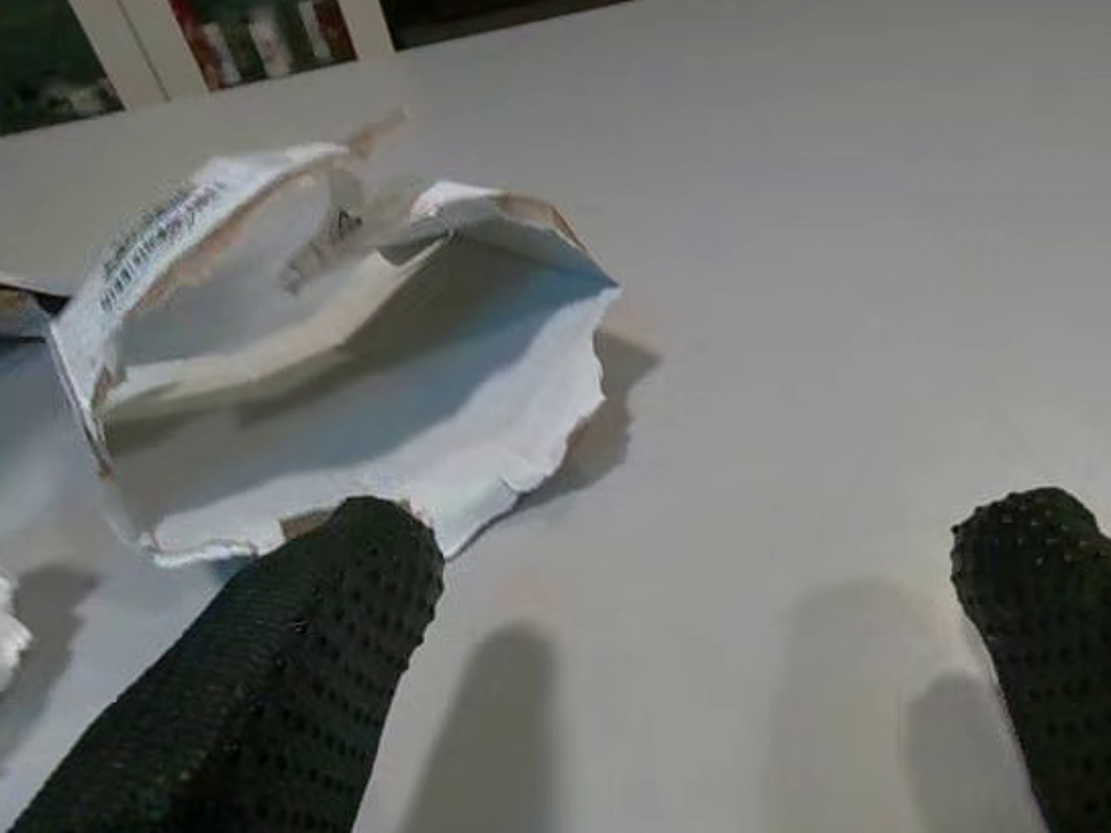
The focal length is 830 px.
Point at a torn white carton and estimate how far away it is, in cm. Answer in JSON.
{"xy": [297, 341], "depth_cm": 19.4}
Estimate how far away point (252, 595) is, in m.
0.071
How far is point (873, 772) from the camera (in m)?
0.094
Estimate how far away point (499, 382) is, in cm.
16.4
